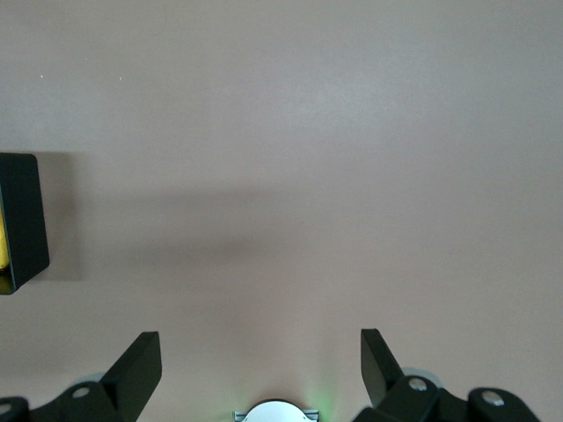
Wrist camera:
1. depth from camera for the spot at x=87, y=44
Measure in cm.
57.9 cm
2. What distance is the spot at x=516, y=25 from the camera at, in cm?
56.9 cm
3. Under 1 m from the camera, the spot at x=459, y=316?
yes
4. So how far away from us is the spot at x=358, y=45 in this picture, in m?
0.577 m
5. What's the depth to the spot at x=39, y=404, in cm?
73.9 cm
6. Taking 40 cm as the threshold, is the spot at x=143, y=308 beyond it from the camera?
yes
